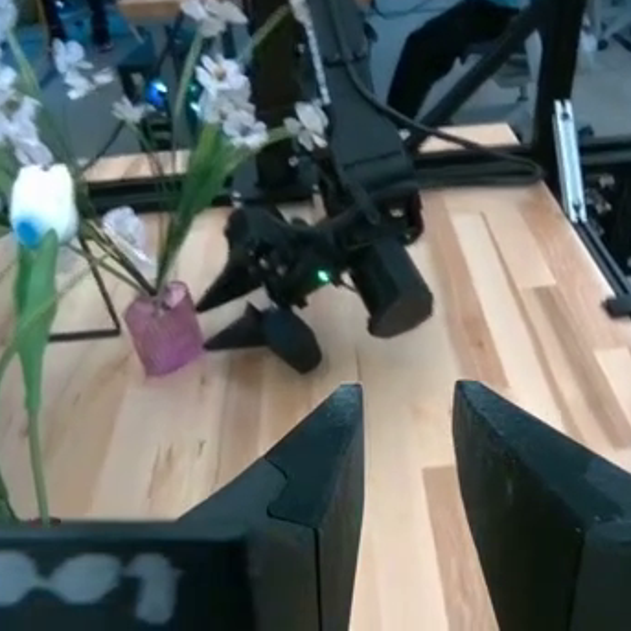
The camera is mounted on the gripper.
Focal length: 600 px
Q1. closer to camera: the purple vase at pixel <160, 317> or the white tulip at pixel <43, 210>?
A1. white tulip

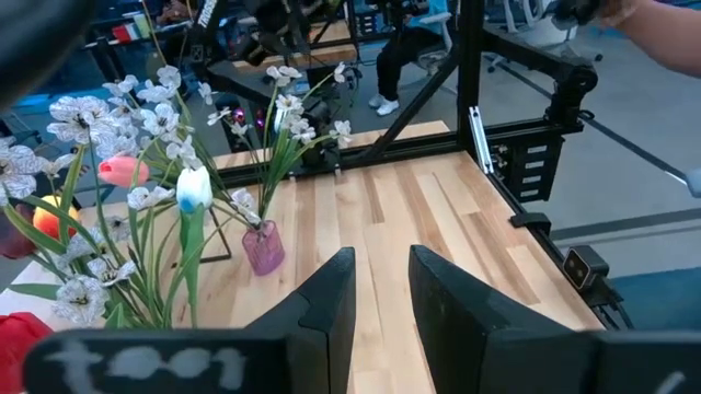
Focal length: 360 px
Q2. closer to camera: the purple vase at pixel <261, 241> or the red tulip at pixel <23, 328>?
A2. red tulip

